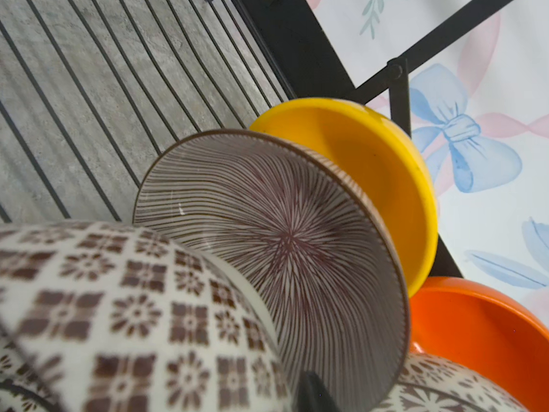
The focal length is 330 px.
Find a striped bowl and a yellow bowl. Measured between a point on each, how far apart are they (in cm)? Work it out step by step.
Striped bowl: pixel (281, 236), depth ≈ 15.5 cm
Yellow bowl: pixel (351, 154), depth ≈ 14.5 cm
Difference in the image plane ≈ 4.6 cm
Depth difference = 15.5 − 14.5 = 1.0 cm
Distance = √(difference in the image plane² + depth difference²) = √(4.6² + 1.0²) = 4.7 cm
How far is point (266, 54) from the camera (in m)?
0.259
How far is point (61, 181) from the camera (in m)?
0.160
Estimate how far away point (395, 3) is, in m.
0.326
